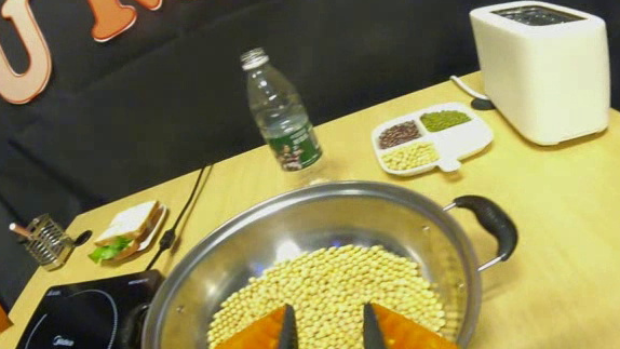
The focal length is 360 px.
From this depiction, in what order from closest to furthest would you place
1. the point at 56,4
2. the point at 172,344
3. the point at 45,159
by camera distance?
the point at 172,344
the point at 56,4
the point at 45,159

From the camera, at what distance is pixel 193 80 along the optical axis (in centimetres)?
67.4

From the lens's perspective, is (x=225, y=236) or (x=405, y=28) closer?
(x=225, y=236)

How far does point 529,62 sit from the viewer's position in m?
0.30

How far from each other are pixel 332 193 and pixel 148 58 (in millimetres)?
555

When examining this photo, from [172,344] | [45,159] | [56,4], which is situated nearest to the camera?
[172,344]

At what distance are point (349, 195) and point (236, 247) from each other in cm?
12.3

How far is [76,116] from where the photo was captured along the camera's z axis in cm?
69.9

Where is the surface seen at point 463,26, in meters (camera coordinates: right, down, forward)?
(0.309, -0.342, 0.616)

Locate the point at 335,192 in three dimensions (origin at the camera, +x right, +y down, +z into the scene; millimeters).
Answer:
(23, 18, 318)

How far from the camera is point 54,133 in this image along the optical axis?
71.5 cm

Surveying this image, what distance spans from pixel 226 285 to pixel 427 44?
0.61 meters

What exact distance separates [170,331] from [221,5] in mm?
612

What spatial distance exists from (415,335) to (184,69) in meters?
0.69

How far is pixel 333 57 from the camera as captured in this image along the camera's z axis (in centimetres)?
65.7

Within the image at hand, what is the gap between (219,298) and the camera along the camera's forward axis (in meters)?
0.31

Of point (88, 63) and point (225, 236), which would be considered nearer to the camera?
point (225, 236)

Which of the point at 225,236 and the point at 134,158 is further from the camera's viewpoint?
the point at 134,158

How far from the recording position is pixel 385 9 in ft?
1.97

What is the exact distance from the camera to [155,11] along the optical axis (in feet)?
1.92

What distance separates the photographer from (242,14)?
60.3 centimetres

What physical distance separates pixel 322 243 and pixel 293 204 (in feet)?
0.17

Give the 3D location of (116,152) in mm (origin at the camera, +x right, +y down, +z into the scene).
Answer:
(-462, -62, 760)
